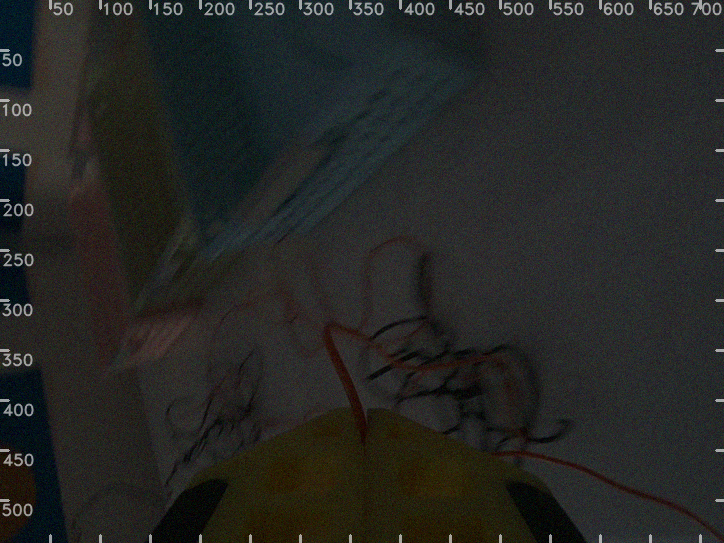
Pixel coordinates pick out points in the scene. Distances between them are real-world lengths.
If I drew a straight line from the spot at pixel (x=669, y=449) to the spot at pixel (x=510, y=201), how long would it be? The distance of the spot at pixel (x=669, y=449) from the spot at pixel (x=510, y=201) is about 12.5 centimetres.
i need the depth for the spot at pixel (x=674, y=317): The estimated depth of the spot at pixel (x=674, y=317) from the camera is 17.2 centimetres.
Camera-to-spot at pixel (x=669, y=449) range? Seen from the camera, the spot at pixel (x=669, y=449) lies at a depth of 17.8 centimetres.
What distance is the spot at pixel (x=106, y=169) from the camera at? The estimated depth of the spot at pixel (x=106, y=169) from the camera is 51.0 centimetres.
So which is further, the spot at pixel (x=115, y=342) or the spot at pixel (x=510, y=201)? Comparing the spot at pixel (x=115, y=342) with the spot at pixel (x=510, y=201), the object at greater depth is the spot at pixel (x=115, y=342).
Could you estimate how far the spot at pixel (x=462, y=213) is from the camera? Seen from the camera, the spot at pixel (x=462, y=213) lies at a depth of 24.2 centimetres.
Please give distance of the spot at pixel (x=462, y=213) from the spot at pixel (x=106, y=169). The distance from the spot at pixel (x=462, y=213) to the spot at pixel (x=106, y=169) is 44.7 centimetres.
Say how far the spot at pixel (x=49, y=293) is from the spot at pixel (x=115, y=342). The vector from the spot at pixel (x=49, y=293) to the spot at pixel (x=115, y=342) has a length of 33.6 centimetres.
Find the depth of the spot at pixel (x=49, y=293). In this image, the depth of the spot at pixel (x=49, y=293) is roughly 84.5 centimetres.
